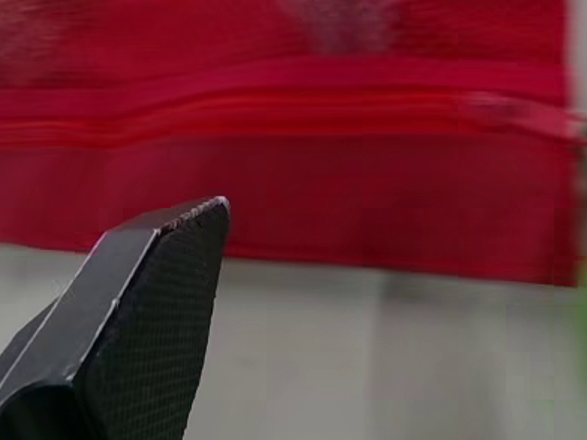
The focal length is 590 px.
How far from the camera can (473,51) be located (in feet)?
0.467

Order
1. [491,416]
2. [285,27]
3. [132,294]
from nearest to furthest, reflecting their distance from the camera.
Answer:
[132,294] < [491,416] < [285,27]

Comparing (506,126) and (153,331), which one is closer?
(153,331)

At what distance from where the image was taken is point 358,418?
0.390 feet

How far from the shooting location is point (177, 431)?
0.078 metres

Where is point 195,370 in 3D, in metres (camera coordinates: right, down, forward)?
(-0.013, 0.020, 0.083)

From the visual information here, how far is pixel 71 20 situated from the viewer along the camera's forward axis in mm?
210

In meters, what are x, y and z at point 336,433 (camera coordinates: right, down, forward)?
(0.009, 0.042, 0.118)

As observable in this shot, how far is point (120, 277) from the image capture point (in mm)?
71

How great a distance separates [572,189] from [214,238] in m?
0.076

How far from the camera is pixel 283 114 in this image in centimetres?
14.6

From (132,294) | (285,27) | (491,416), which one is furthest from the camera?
(285,27)

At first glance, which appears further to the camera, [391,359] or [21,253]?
[21,253]

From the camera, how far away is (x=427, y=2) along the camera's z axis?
0.151 metres

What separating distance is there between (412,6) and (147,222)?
10.2 cm

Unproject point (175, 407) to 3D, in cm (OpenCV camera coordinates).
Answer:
(-1.5, 2.3, 7.7)

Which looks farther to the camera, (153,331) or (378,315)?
(378,315)

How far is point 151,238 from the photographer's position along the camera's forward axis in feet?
0.255

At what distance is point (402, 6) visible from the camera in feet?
0.497

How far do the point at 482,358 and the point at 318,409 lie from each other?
35 mm

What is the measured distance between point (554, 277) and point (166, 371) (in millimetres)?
80

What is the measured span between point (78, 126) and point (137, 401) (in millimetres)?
134

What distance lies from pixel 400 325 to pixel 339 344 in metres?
0.014
